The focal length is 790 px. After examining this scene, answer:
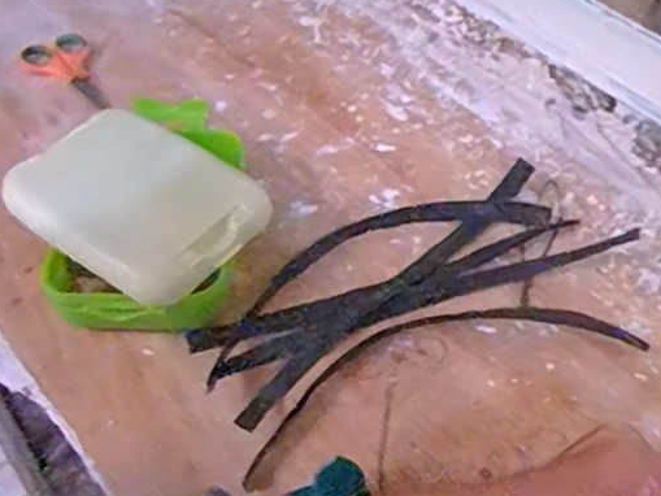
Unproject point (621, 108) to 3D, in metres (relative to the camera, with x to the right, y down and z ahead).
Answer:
(0.242, -0.116, 0.644)

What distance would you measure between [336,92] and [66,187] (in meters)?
0.266

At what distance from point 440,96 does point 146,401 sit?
373 millimetres

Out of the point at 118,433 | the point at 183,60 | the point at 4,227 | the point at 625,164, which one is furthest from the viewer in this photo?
the point at 183,60

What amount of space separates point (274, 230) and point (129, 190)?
4.37 inches

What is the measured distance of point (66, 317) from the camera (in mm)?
508

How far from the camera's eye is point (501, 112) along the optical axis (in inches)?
26.75

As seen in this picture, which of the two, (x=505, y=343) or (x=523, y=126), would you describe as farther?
(x=523, y=126)

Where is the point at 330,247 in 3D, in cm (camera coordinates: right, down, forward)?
(0.0, -0.1, 58.9)

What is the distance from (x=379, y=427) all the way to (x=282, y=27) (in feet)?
1.419

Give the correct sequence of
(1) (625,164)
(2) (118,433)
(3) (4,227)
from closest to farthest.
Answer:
(2) (118,433) → (3) (4,227) → (1) (625,164)

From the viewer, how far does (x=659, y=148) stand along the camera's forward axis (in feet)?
2.094

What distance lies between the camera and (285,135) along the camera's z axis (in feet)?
2.197

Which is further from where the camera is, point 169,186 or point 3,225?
point 3,225

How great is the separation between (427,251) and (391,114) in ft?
0.511

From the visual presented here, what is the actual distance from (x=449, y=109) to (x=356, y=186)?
0.430 feet

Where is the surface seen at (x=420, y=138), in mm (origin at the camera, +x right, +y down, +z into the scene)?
(77, -94, 673)

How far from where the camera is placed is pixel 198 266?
505mm

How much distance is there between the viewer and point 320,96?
0.700 meters

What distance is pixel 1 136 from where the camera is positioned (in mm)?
661

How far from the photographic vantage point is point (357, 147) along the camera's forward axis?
65.9 centimetres

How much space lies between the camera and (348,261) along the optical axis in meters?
0.581

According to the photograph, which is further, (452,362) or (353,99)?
(353,99)
